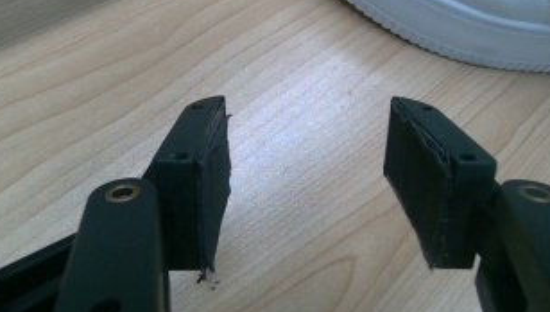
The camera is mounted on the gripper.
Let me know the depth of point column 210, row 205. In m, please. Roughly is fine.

0.09m.

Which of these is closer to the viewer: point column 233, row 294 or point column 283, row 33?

Point column 233, row 294.

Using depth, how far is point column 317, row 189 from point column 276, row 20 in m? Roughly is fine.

0.09m.

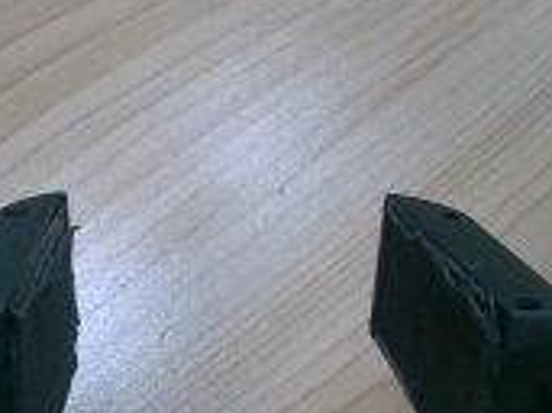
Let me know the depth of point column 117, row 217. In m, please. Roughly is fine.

0.16m.

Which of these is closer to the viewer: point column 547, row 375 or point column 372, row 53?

Point column 547, row 375.

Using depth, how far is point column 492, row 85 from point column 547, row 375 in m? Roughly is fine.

0.16m.

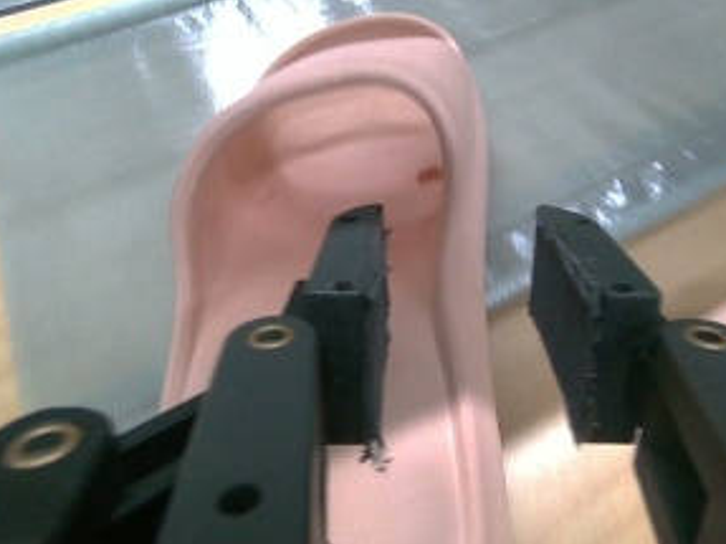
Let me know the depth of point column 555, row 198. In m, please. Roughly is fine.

0.22m.

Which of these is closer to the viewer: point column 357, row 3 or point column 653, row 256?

Point column 653, row 256.

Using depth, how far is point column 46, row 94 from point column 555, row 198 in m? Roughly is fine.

0.25m.

